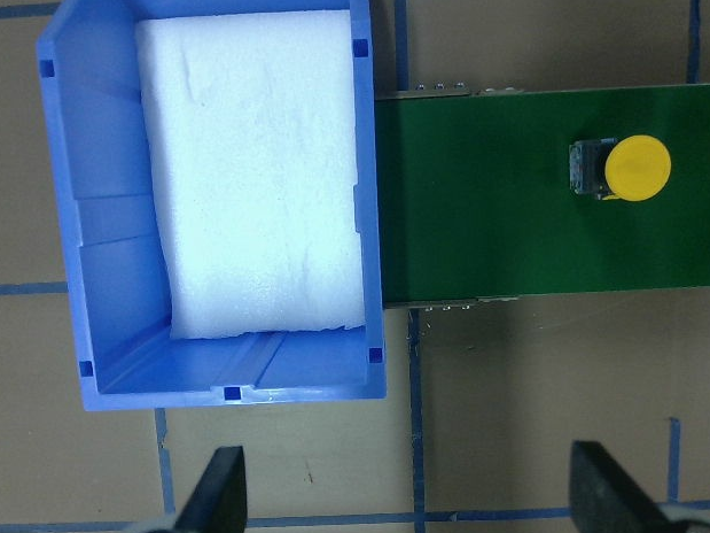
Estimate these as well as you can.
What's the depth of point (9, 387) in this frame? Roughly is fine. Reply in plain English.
Point (9, 387) appears at a camera distance of 20 inches.

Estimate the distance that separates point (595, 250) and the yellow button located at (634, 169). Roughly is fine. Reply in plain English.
The segment joining point (595, 250) and the yellow button located at (634, 169) has a length of 3 inches.

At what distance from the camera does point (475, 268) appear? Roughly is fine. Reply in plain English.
The distance between the lens and point (475, 268) is 16 inches.

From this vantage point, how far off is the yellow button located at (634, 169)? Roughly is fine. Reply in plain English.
The camera is separated from the yellow button located at (634, 169) by 13 inches.

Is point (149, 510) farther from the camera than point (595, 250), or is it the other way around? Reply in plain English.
Between point (595, 250) and point (149, 510), the one that lies farther from the camera is point (149, 510).

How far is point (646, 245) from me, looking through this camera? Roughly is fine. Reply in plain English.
The scene depth at point (646, 245) is 15 inches.

